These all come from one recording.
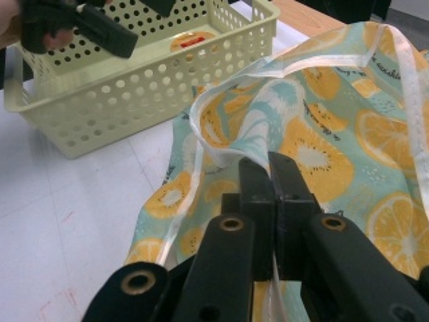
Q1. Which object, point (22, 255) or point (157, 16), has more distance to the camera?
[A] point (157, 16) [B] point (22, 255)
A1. A

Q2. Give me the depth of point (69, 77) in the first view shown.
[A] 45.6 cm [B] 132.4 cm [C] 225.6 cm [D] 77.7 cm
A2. A

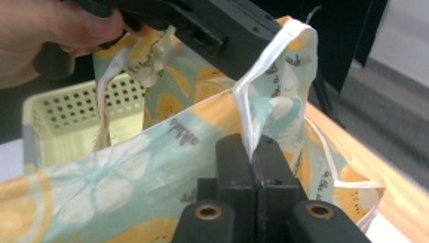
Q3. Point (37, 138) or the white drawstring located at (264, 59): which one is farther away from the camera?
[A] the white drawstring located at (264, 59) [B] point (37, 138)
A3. B

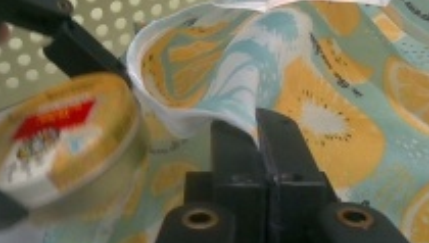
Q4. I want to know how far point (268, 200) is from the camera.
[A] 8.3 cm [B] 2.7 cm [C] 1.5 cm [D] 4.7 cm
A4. A

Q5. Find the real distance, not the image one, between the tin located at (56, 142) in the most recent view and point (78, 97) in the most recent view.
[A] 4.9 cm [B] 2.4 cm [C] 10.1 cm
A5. B

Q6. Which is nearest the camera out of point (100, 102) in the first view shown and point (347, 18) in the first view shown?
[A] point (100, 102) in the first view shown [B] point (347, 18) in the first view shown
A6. A

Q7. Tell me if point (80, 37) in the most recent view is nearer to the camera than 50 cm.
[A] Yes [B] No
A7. A

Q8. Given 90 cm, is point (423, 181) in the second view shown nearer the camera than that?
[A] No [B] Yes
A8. A

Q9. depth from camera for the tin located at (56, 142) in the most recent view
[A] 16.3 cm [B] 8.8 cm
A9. A

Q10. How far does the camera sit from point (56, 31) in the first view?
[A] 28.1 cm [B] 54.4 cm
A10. A

